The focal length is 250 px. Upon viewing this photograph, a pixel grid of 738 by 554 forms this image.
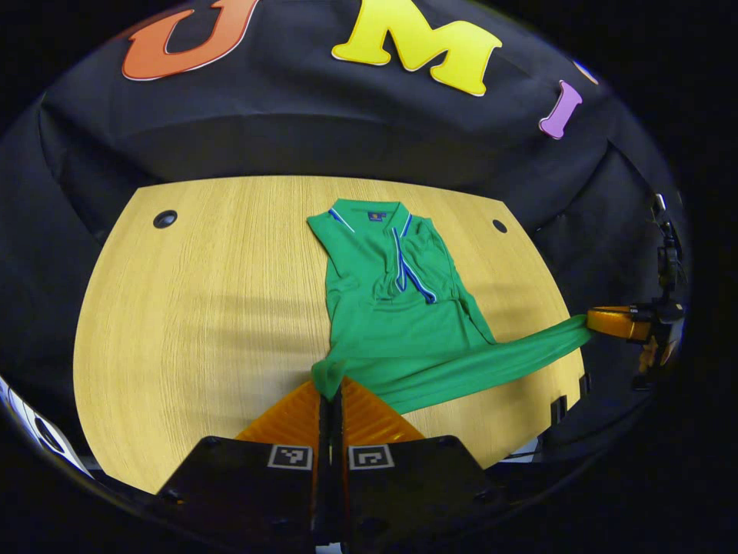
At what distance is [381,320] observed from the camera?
363 millimetres

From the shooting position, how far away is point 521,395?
356 mm

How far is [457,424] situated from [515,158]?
0.755 m

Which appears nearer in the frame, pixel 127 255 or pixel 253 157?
pixel 127 255

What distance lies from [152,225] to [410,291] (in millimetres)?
516

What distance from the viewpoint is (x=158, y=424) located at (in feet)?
0.579

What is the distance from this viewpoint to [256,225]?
15.72 inches

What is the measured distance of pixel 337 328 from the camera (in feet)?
1.095

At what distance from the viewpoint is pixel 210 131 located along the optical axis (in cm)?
33.0

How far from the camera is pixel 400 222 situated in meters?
0.493

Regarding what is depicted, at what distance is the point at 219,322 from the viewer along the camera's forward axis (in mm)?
290

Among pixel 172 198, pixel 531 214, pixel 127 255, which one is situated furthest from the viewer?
pixel 531 214

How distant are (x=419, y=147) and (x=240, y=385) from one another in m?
0.634

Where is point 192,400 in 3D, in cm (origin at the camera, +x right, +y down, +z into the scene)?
(-22.2, 18.5, 21.9)

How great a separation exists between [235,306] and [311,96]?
1.483ft

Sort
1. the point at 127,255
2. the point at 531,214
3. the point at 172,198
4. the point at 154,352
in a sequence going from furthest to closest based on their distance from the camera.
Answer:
the point at 531,214 → the point at 172,198 → the point at 127,255 → the point at 154,352

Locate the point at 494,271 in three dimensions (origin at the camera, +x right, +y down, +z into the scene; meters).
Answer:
(0.286, -0.014, 0.506)

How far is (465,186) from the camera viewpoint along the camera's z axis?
0.658m

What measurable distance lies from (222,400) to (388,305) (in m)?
0.286

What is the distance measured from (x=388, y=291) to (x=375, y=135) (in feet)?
1.253

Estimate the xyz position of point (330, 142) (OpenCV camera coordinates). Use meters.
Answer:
(-0.073, -0.329, 0.452)

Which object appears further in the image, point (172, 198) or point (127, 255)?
point (172, 198)

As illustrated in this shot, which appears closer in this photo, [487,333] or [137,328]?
[137,328]
